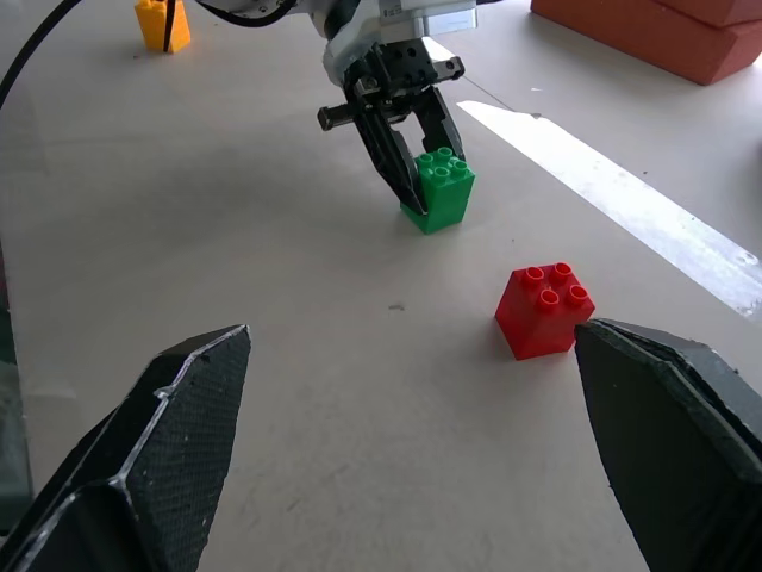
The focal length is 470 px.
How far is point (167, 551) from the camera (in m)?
0.064
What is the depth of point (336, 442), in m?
0.204
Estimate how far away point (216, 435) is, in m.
0.082
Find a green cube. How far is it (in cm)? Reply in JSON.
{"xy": [448, 178], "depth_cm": 27.5}
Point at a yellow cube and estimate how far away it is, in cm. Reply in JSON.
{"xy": [157, 23], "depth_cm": 43.0}
